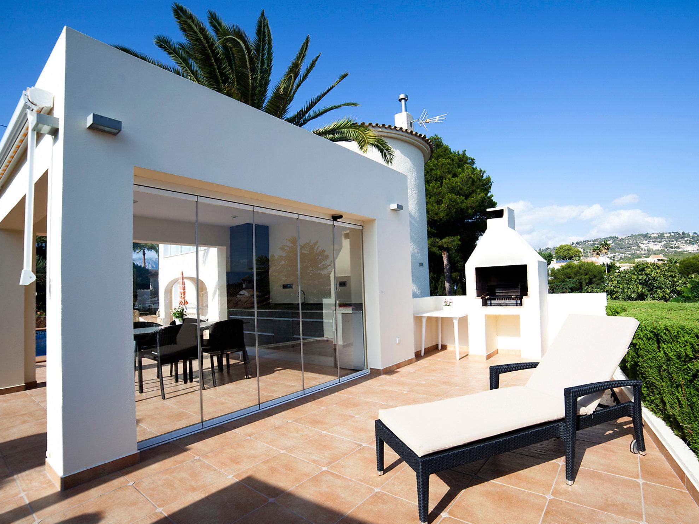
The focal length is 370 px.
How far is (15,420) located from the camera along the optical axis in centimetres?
527

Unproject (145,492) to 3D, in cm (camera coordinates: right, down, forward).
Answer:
(-174, 196, 319)

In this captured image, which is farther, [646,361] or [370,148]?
[370,148]

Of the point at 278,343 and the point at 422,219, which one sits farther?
the point at 422,219

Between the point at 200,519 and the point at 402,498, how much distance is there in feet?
5.07

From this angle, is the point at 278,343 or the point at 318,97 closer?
the point at 278,343

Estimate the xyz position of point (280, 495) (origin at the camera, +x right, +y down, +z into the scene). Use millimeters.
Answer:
(-565, 1930, 3091)

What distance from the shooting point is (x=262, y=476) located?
11.2 ft

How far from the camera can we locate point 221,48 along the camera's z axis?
8.11 metres

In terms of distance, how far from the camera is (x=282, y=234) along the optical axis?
5.69 metres

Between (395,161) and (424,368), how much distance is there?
33.4ft

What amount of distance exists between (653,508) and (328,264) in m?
4.90

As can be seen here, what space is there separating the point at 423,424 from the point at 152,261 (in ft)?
11.9

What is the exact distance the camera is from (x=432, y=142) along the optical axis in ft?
67.8

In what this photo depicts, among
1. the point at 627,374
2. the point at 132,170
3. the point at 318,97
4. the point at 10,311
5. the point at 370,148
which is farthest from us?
the point at 370,148

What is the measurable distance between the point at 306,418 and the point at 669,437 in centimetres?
383

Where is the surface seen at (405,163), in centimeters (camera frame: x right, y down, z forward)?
(238, -420, 1576)

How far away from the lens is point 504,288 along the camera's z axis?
913 cm

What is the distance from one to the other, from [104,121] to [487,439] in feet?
14.3

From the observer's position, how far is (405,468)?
348cm

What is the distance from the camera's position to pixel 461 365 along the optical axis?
7759 mm

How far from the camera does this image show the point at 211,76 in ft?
27.2

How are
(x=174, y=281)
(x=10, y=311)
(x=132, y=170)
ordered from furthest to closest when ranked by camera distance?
(x=10, y=311)
(x=174, y=281)
(x=132, y=170)
